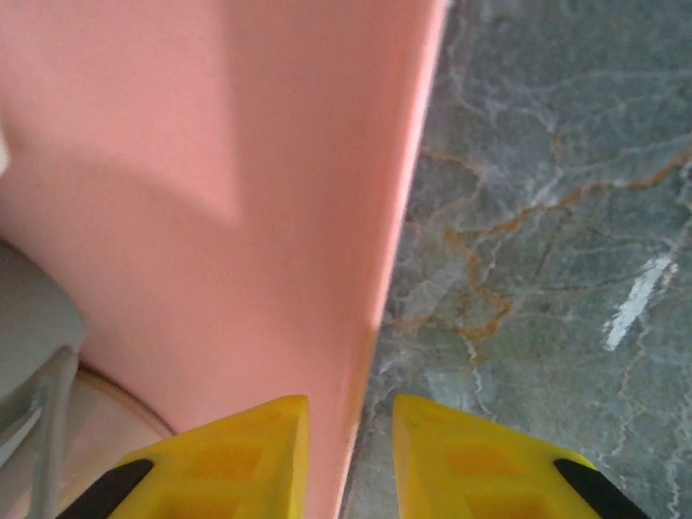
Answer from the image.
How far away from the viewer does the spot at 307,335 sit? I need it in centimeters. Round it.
Estimated at 10 centimeters.
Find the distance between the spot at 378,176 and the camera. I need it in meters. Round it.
Estimated at 0.07 meters.
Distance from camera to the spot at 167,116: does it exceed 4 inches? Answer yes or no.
no
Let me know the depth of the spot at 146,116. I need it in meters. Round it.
Approximately 0.08 meters.
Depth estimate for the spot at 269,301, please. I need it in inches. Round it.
Close to 4 inches.
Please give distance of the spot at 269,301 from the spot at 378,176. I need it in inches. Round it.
Looks like 2 inches.
